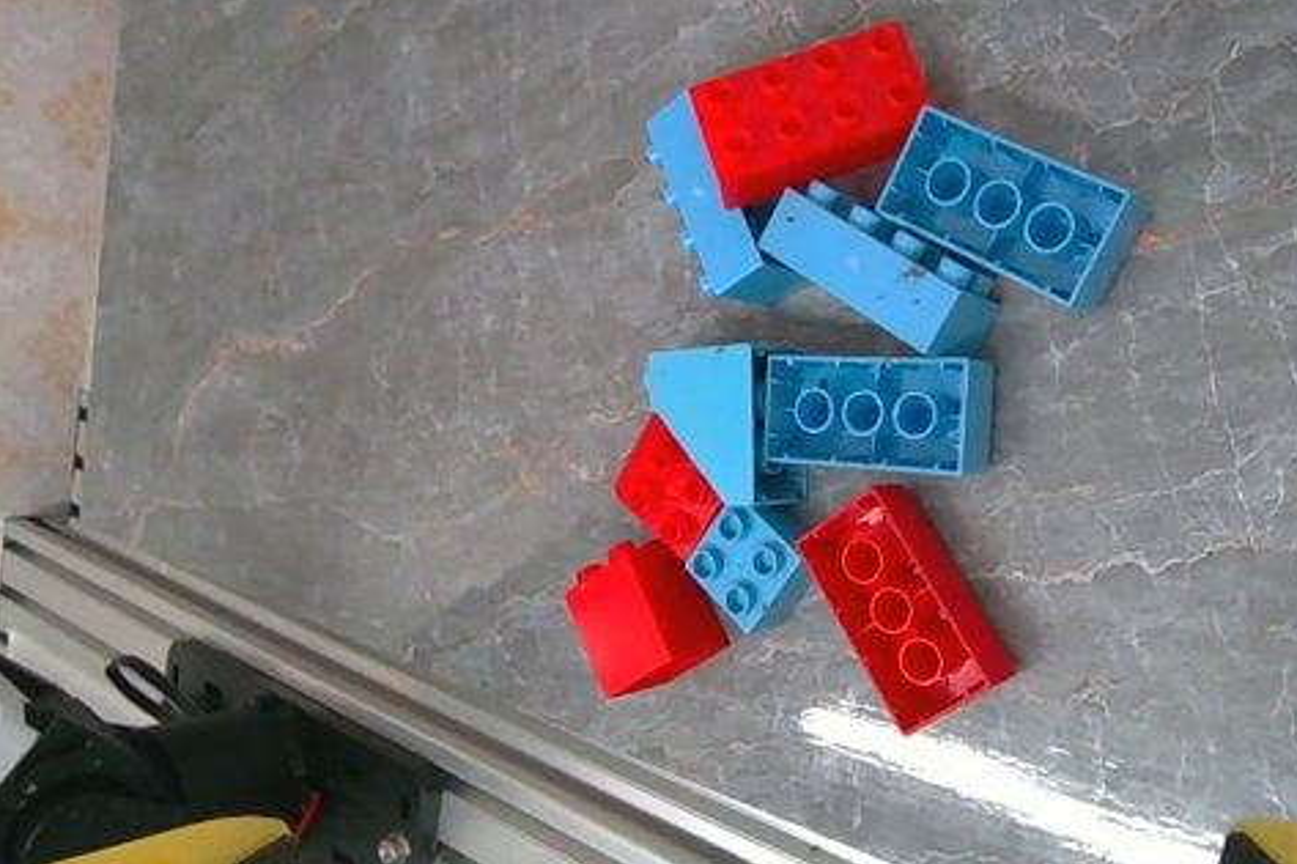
Camera-to-red lego located at (823, 113) range (millimetres)? No need to be exact. Roughly 299 millimeters from the viewpoint.
wondering how long the red lego located at (823, 113) is
(in millimetres) No need to be exact. Looks like 62 millimeters.
Depth estimate for the small red studded plastic brick located at (664, 486), please. (in millimetres) No need to be exact. The camera is 347 millimeters from the small red studded plastic brick located at (664, 486).
the red lego located at (823, 113), width
(in millimetres) No need to be exact. 36 millimeters or so.
